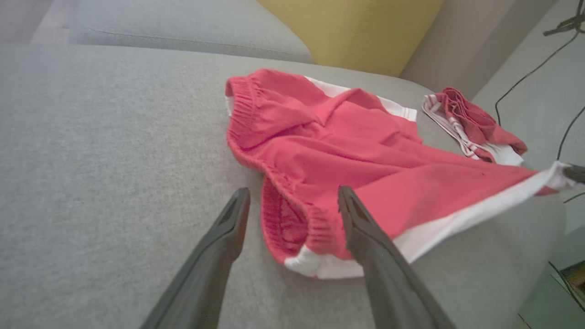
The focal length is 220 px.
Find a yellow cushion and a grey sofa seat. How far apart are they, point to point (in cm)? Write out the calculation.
Yellow cushion: at (360, 34), depth ~ 58.9 cm
Grey sofa seat: at (220, 26), depth ~ 50.1 cm
Gap across the image ~ 34.7 cm
Depth gap = 58.9 - 50.1 = 8.8 cm
Straight-line distance = sqrt(gap across the image**2 + depth gap**2) = sqrt(34.7**2 + 8.8**2) = 35.8 cm
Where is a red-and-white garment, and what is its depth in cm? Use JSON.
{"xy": [326, 136], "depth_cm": 19.5}
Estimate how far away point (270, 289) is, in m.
0.14
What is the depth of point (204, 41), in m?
0.47
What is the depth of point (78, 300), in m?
0.11
